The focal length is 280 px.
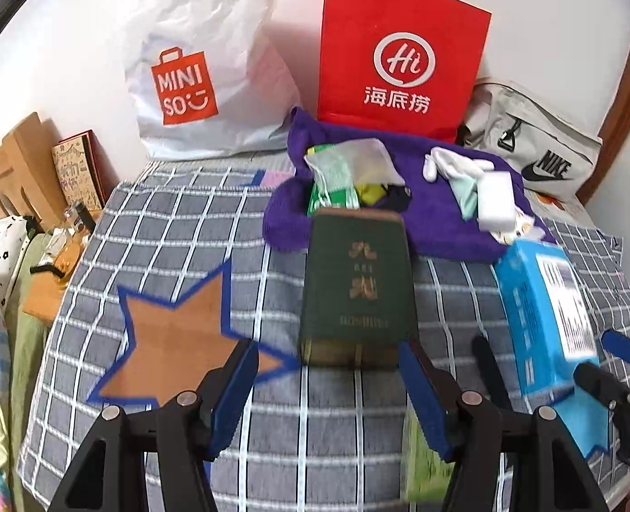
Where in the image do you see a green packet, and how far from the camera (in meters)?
[424,460], 0.143 meters

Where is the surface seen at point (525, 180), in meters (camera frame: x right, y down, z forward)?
(0.379, -0.144, 0.384)

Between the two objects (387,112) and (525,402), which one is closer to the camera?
(525,402)

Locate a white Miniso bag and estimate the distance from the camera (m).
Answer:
(207, 72), 0.248 m

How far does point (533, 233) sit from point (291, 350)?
0.326 metres

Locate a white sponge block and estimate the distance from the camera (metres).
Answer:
(495, 194), 0.294 metres

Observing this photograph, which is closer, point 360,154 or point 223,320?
point 223,320

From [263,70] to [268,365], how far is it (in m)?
0.319

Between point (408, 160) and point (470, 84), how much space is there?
0.162m

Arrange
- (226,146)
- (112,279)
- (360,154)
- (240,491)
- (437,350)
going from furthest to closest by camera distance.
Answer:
(226,146) → (360,154) → (112,279) → (437,350) → (240,491)

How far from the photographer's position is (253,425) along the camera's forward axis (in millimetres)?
175

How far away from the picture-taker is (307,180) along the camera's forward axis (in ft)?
0.963

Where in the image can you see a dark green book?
[358,288]

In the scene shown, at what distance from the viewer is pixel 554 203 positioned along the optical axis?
0.392 meters

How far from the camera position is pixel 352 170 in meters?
0.305

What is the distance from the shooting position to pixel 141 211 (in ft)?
0.975

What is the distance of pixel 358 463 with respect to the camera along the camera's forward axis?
6.25 inches

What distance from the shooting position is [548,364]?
0.521 feet

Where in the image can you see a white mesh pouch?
[357, 159]

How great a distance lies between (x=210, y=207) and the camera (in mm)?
315

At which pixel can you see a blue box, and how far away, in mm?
(540, 315), 183 mm

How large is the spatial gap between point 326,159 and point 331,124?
10.7 cm

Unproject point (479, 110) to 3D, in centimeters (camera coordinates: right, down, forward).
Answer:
(27.5, -25.5, 36.6)
